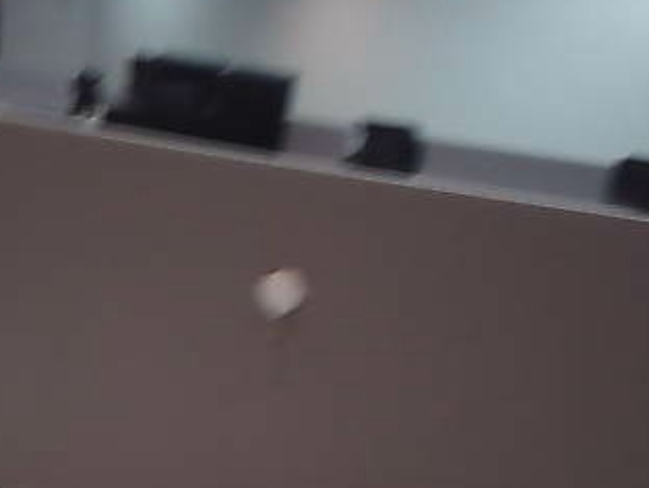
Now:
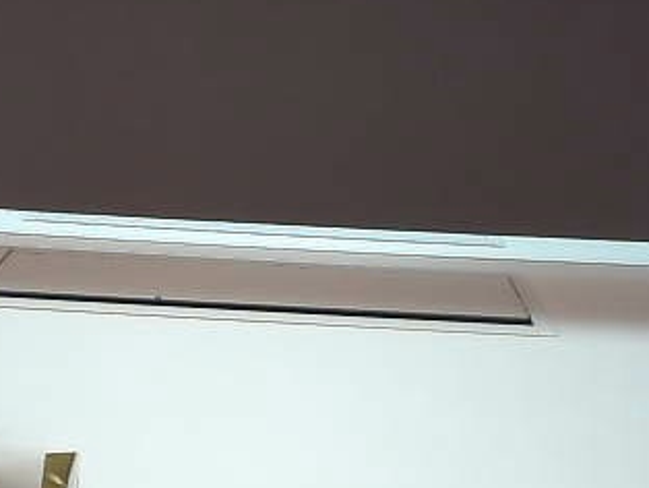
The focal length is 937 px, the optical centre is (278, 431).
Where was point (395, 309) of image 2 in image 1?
out of view
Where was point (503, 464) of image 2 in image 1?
out of view
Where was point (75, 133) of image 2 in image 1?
out of view
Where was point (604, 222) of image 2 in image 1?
out of view
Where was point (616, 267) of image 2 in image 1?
out of view
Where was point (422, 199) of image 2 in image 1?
out of view
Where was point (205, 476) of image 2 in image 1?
out of view
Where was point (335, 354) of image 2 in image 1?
out of view
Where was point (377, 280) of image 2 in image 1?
out of view
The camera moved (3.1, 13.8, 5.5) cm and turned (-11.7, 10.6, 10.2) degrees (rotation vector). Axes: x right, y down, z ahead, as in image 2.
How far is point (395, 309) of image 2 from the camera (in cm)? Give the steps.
Match in image 1: out of view, so can't triangulate
Estimated depth ≈ 63.4 cm
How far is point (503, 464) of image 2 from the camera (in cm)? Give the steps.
Match in image 1: out of view, so can't triangulate
Estimated depth ≈ 45.9 cm
